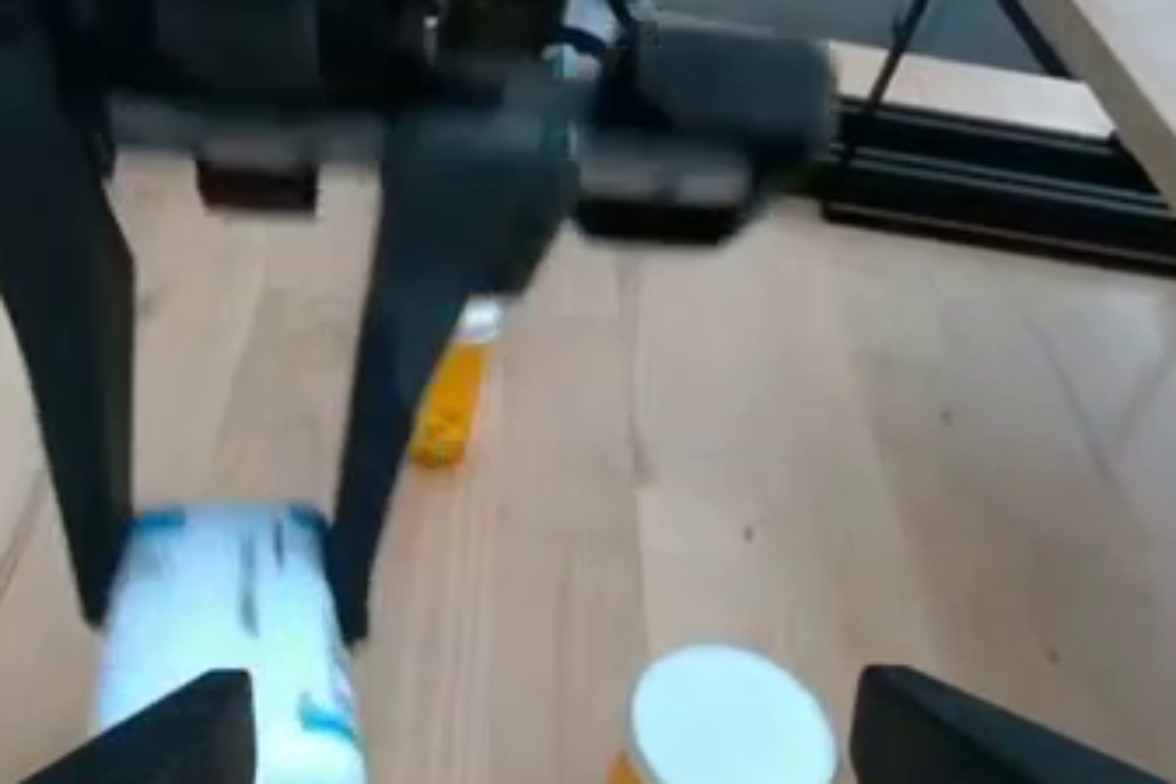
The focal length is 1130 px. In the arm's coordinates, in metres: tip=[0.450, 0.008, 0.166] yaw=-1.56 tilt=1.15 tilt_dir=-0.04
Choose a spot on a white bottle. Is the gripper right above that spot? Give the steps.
White bottle: pixel (222, 603)
Where the gripper would land: below the image
Error right in the image: about -0.039 m
Error up in the image: about 0.042 m
Image right, in the arm's axes = (cos(yaw), sin(yaw)) = (cos(-1.56), sin(-1.56)) = (0.011, -1.000)
Image up, in the arm's axes = (-sin(yaw), cos(yaw)) = (1.000, 0.011)
Move = error right * image right + error up * image up = -0.039 * (0.011, -1.000) + 0.042 * (1.000, 0.011) = (0.042, 0.039) m
Target = tip + move = (0.450, 0.008) + (0.042, 0.039) = (0.492, 0.047) m
Length of the move = sqrt(0.042^2 + 0.039^2) = 0.057 m
Lined up (within 0.02 m)? 0.057 >= 0.02, so no
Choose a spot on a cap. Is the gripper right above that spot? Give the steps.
Cap: pixel (736, 757)
Where the gripper would land: below the image
Error right in the image: about 0.064 m
Error up in the image: about 0.068 m
Image right, in the arm's axes = (cos(yaw), sin(yaw)) = (cos(-1.56), sin(-1.56)) = (0.011, -1.000)
Image up, in the arm's axes = (-sin(yaw), cos(yaw)) = (1.000, 0.011)
Move = error right * image right + error up * image up = 0.064 * (0.011, -1.000) + 0.068 * (1.000, 0.011) = (0.069, -0.063) m
Target = tip + move = (0.450, 0.008) + (0.069, -0.063) = (0.519, -0.055) m
Length of the move = sqrt(0.069^2 + (-0.063)^2) = 0.093 m
Lined up (within 0.02 m)? 0.093 >= 0.02, so no
